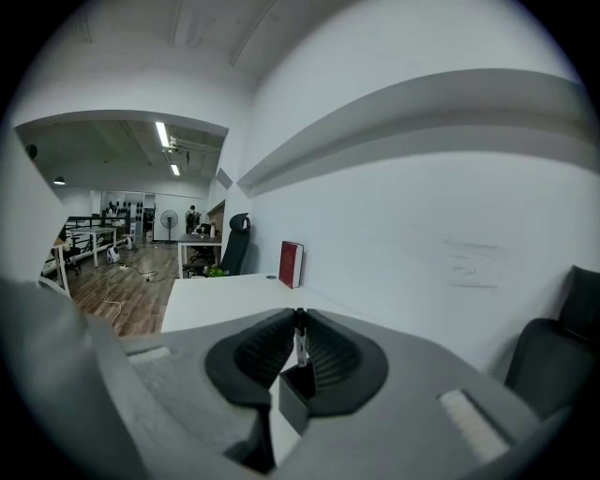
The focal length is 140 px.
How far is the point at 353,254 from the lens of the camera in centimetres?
51.3

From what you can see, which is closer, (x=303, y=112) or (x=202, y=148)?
(x=303, y=112)

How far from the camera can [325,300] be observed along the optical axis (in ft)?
1.893

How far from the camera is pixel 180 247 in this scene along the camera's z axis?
1.715 m

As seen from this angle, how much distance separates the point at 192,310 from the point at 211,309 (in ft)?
0.211

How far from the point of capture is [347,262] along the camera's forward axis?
1.750 feet

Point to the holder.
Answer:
[292, 402]

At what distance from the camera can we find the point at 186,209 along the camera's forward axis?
14.852 feet

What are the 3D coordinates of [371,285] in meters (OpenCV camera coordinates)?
(0.242, 0.159, 0.451)

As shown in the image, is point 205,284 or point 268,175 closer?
point 205,284

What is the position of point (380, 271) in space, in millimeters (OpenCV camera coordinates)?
(261, 106, 433)

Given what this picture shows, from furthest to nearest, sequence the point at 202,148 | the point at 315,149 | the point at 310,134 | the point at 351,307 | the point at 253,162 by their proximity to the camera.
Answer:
the point at 202,148 → the point at 253,162 → the point at 315,149 → the point at 310,134 → the point at 351,307

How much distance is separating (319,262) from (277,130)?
0.778m

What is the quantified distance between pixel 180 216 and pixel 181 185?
1.193 m

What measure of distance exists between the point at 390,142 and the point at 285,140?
482mm

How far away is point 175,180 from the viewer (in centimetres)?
407.0

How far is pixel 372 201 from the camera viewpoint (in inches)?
18.17

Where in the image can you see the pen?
(298, 350)

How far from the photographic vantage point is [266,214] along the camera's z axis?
1086 millimetres
